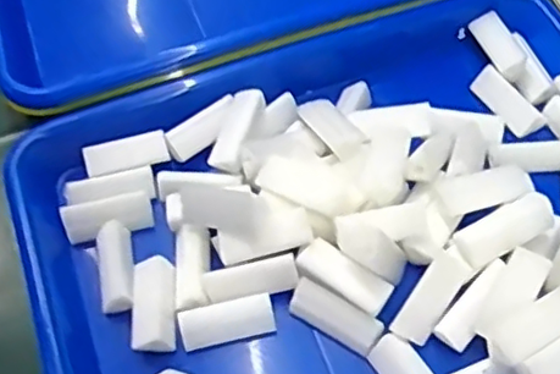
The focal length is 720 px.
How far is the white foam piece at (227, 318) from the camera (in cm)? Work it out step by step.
Edges: (179, 333), (273, 312)
Actual size ≈ 4.7 cm
Apparent size = sqrt((273 - 179)^2 + (333 - 312)^2) = 96 px
Distance = focal length * actual size / apparent size = 720 * 4.7 / 96 = 35.2 cm
